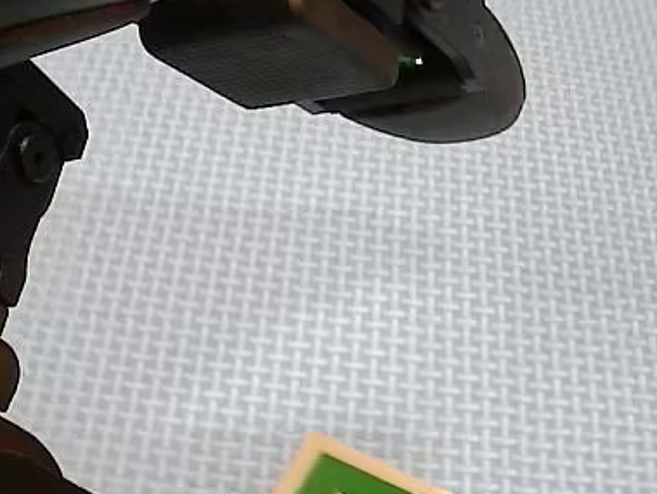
Query: Can you tell how far the point at x=456, y=14 is from the camera? Tell me briefly.
Result: Approximately 13.6cm.
Query: Judging by depth only, is the point at x=193, y=491 nearer to the viewer than the point at x=375, y=238? Reply YES or NO.
Result: YES
Query: How far would I have to move to get from the point at x=328, y=390 to the point at x=456, y=14 in a straight line? Answer in a sentence.
Result: It's about 11.5cm.
Query: What distance is the point at x=328, y=390 from the camera at? Tell me briefly.
Result: 23.5cm.
Query: Range to the point at x=257, y=422? Tell me briefly.
Result: 22.8cm from the camera.
